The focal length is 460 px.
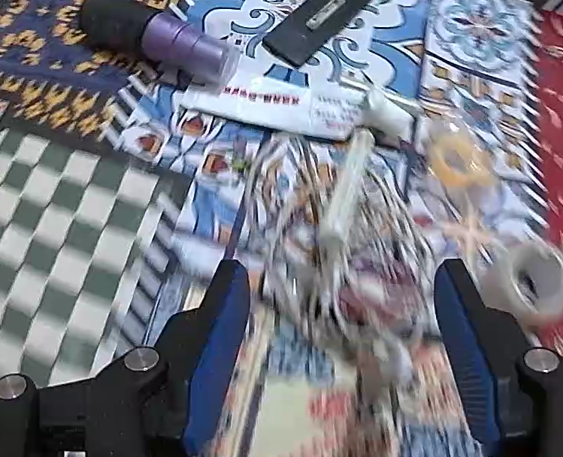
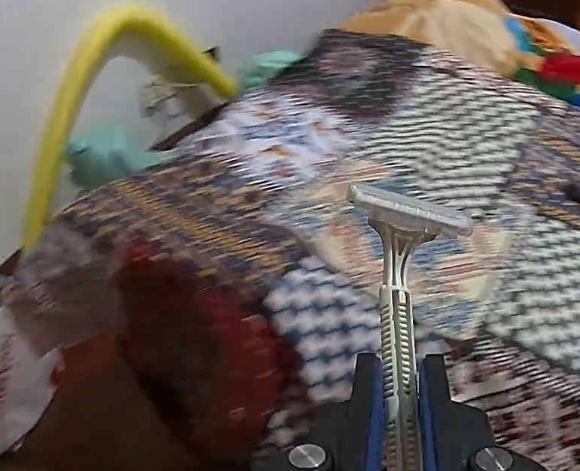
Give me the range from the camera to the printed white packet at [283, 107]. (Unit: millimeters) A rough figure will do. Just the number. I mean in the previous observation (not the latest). 206
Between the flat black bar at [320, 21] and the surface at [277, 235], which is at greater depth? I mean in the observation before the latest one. flat black bar at [320, 21]
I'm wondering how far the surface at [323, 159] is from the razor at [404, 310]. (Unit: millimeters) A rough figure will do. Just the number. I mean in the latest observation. 447
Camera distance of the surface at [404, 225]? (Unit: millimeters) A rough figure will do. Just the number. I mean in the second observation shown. 141
